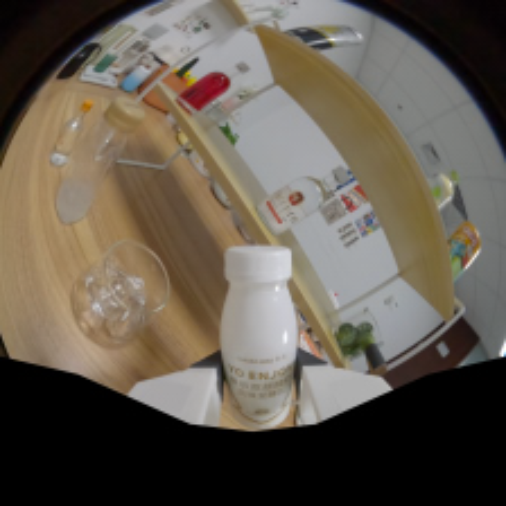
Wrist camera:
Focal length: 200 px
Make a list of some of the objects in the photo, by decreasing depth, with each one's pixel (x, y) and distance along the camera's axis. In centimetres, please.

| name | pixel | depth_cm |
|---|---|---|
| green potted plant | [353, 342] | 19.6 |
| clear glass bottle | [290, 204] | 17.6 |
| clear glass cup | [147, 285] | 16.9 |

